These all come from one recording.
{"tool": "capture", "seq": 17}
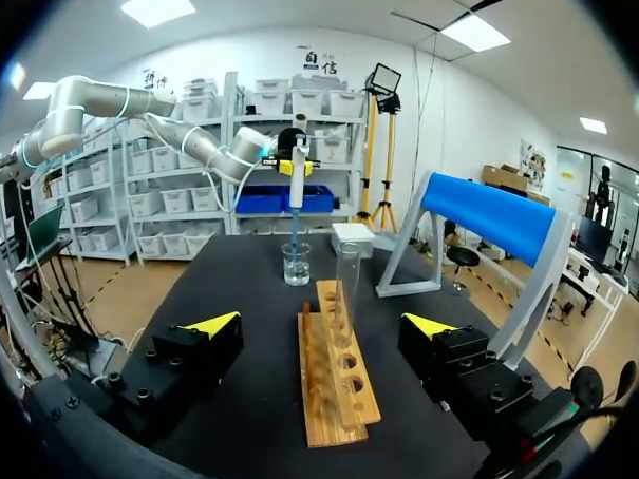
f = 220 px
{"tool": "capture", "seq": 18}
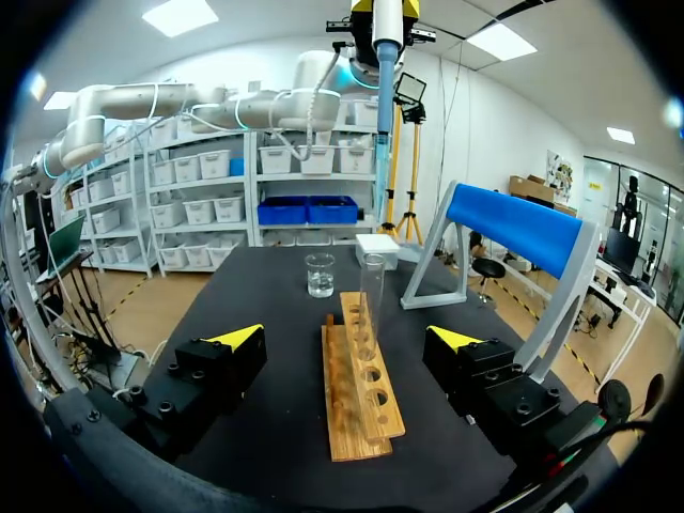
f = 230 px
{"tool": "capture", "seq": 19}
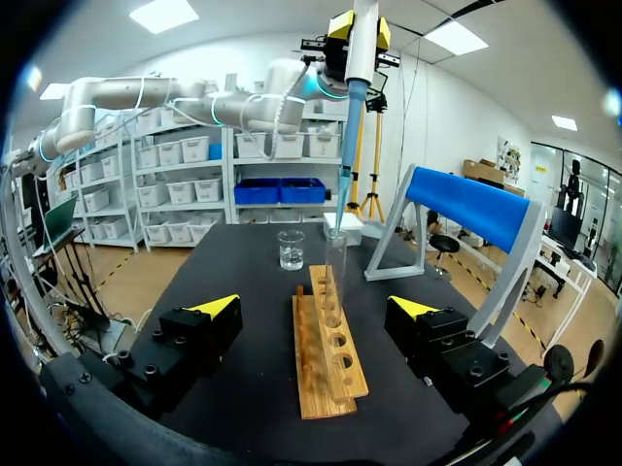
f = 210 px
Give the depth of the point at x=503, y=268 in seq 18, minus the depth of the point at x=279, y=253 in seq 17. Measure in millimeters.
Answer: 933 millimetres
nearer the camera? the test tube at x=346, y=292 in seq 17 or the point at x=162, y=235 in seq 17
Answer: the test tube at x=346, y=292 in seq 17
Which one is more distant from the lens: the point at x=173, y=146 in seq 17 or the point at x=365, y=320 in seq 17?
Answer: the point at x=173, y=146 in seq 17
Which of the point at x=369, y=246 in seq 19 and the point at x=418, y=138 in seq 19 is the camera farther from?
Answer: the point at x=418, y=138 in seq 19
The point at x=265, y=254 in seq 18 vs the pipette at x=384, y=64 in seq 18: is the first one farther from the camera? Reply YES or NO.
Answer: YES
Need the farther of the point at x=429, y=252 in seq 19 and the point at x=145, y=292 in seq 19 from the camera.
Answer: the point at x=429, y=252 in seq 19
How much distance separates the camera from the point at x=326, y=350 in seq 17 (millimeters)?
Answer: 304 millimetres
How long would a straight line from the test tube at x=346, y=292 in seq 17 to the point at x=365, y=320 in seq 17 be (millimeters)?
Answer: 218 millimetres
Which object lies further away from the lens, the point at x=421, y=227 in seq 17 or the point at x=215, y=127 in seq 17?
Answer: the point at x=421, y=227 in seq 17
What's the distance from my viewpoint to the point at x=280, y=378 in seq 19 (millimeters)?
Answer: 228 millimetres
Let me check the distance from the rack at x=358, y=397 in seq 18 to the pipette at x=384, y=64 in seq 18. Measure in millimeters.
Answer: 285 millimetres
